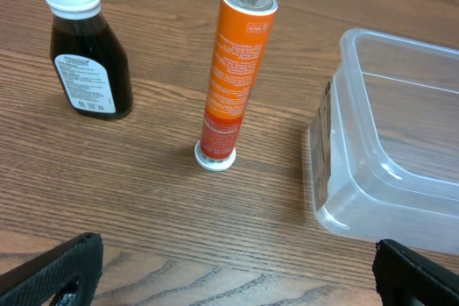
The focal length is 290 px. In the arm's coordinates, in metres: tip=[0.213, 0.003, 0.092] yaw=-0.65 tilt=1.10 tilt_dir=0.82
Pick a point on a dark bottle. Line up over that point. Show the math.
Dark bottle: at (88, 53)
Spot straight below the gripper: (203, 299)
Offset right in the picture ≈ -0.095 m
Offset up in the picture ≈ 0.131 m
Picture right, in the arm's axes = (cos(yaw), sin(yaw)) = (cos(-0.65), sin(-0.65)) = (0.796, -0.605)
Picture up, in the arm's axes = (-sin(yaw), cos(yaw)) = (0.605, 0.796)
Move = offset right × picture right + offset up × picture up = -0.095 × (0.796, -0.605) + 0.131 × (0.605, 0.796) = (0.004, 0.162) m
Goal = tip + move = (0.213, 0.003) + (0.004, 0.162) = (0.217, 0.165) m
Distance to move = √(0.004² + 0.162²) = 0.162 m
Lined up already (within 0.02 m)? 0.162 ≥ 0.02, so no
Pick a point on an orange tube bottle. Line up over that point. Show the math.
Orange tube bottle: at (249, 6)
Spot straight below the gripper: (203, 299)
Offset right in the picture ≈ -0.001 m
Offset up in the picture ≈ 0.099 m
Picture right, in the arm's axes = (cos(yaw), sin(yaw)) = (cos(-0.65), sin(-0.65)) = (0.796, -0.605)
Picture up, in the arm's axes = (-sin(yaw), cos(yaw)) = (0.605, 0.796)
Move = offset right × picture right + offset up × picture up = -0.001 × (0.796, -0.605) + 0.099 × (0.605, 0.796) = (0.059, 0.079) m
Goal = tip + move = (0.213, 0.003) + (0.059, 0.079) = (0.272, 0.082) m
Distance to move = √(0.059² + 0.079²) = 0.099 m
Lined up already (within 0.02 m)? 0.099 ≥ 0.02, so no
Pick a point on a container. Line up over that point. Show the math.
Container: at (414, 142)
Spot straight below the gripper: (203, 299)
Offset right in the picture ≈ 0.210 m
Offset up in the picture ≈ 0.153 m
Picture right, in the arm's axes = (cos(yaw), sin(yaw)) = (cos(-0.65), sin(-0.65)) = (0.796, -0.605)
Picture up, in the arm's axes = (-sin(yaw), cos(yaw)) = (0.605, 0.796)
Move = offset right × picture right + offset up × picture up = 0.210 × (0.796, -0.605) + 0.153 × (0.605, 0.796) = (0.260, -0.005) m
Goal = tip + move = (0.213, 0.003) + (0.260, -0.005) = (0.473, -0.002) m
Distance to move = √(0.260² + (-0.005)²) = 0.260 m
Lined up already (within 0.02 m)? 0.260 ≥ 0.02, so no
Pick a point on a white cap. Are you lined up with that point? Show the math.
White cap: at (74, 3)
Spot straight below the gripper: (203, 299)
Offset right in the picture ≈ -0.097 m
Offset up in the picture ≈ 0.134 m
Picture right, in the arm's axes = (cos(yaw), sin(yaw)) = (cos(-0.65), sin(-0.65)) = (0.796, -0.605)
Picture up, in the arm's axes = (-sin(yaw), cos(yaw)) = (0.605, 0.796)
Move = offset right × picture right + offset up × picture up = -0.097 × (0.796, -0.605) + 0.134 × (0.605, 0.796) = (0.004, 0.165) m
Goal = tip + move = (0.213, 0.003) + (0.004, 0.165) = (0.217, 0.168) m
Distance to move = √(0.004² + 0.165²) = 0.165 m
Lined up (within 0.02 m)? 0.165 ≥ 0.02, so no
